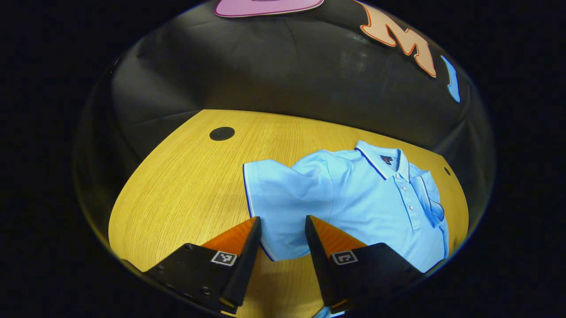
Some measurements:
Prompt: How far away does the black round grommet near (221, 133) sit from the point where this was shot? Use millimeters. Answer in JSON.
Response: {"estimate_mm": 264}

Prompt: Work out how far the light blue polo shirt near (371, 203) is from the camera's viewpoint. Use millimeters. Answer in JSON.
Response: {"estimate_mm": 177}

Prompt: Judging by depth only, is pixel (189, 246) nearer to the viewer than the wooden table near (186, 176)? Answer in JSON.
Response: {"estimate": true}

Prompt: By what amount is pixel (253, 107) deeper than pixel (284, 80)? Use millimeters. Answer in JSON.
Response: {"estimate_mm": 66}

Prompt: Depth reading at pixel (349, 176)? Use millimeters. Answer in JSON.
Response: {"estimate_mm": 211}

